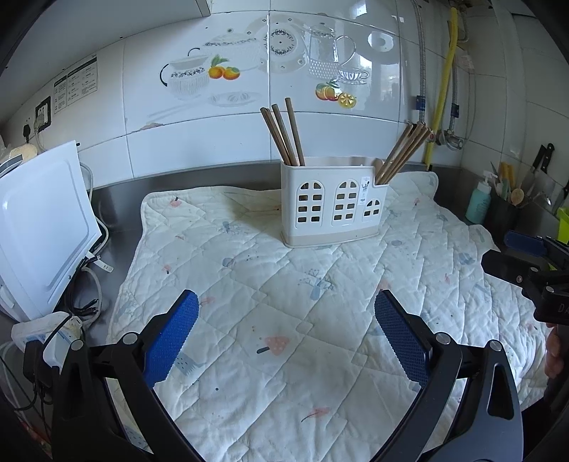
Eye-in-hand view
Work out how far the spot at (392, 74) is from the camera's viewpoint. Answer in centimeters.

roughly 40.0 cm

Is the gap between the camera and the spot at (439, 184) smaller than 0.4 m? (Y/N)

N

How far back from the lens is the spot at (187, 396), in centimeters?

roughly 15.5 cm

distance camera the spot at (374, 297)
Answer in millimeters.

roughly 277 mm

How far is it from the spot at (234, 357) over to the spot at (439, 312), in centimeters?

roughly 27.4 cm

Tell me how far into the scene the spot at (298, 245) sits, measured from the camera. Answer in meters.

roughly 0.382 m

